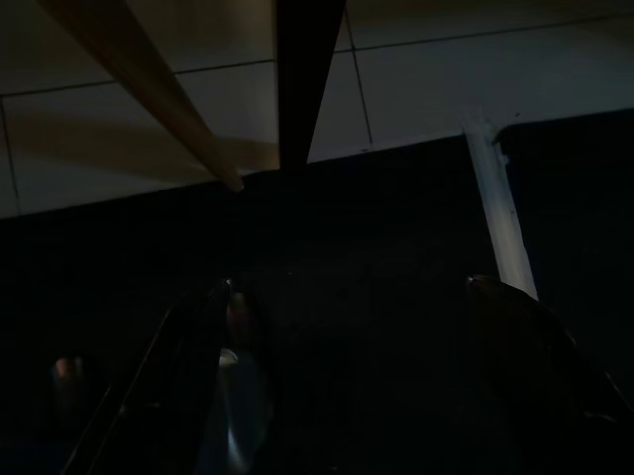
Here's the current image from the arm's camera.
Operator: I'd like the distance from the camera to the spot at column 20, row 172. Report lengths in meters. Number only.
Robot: 0.630
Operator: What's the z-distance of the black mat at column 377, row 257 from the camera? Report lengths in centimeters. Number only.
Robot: 68.0
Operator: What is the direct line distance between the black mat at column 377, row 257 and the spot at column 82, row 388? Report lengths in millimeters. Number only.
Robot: 508
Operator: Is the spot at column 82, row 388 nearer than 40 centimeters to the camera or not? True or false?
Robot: False
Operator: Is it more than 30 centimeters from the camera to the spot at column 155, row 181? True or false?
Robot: True
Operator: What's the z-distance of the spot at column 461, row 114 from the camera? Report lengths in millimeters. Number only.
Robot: 721
